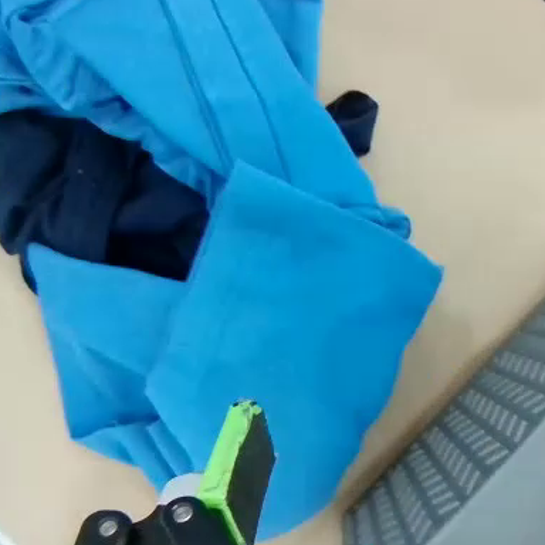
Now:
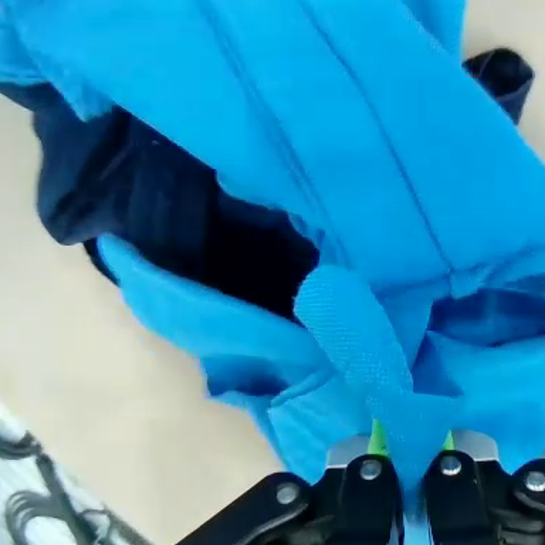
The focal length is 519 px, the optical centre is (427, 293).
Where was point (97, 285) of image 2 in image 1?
[22, 316]
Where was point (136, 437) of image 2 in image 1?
[53, 471]
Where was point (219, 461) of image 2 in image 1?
[131, 490]
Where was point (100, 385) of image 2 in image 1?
[20, 417]
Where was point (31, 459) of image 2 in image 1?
out of view
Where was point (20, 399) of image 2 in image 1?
out of view
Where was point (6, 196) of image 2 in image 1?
out of view
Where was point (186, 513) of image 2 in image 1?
out of view
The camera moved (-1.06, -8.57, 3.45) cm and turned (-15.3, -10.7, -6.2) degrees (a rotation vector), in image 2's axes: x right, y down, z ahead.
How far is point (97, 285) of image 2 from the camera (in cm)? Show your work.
Match in image 1: (22, 316)
Lens distortion: too large to triangulate
Depth ≈ 27.6 cm
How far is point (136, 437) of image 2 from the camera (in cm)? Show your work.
Match in image 1: (53, 471)
Lens distortion: too large to triangulate
Depth ≈ 31.2 cm
